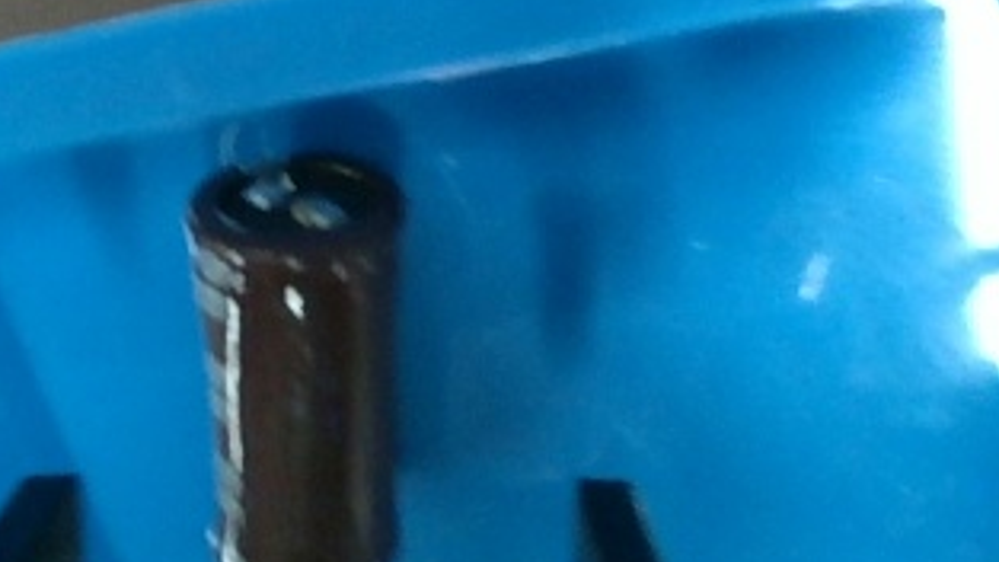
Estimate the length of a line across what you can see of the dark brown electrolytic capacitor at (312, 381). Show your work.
Physical size ≈ 2.4 cm
Edge pixels: (212, 381), (390, 381)
Size in the image = 390 - 212 = 178 px
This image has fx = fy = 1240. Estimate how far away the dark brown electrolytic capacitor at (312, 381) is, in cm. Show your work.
Distance from the camera = focal length · physical size / size in the image = 1240 · 2.4 / 178 = 16.7 cm
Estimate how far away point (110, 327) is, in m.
0.202
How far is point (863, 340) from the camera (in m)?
0.171
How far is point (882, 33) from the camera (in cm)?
15.4
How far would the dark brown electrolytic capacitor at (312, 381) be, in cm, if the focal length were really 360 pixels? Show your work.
Distance from the camera = focal length · physical size / size in the image = 360 · 2.4 / 178 = 4.9 cm
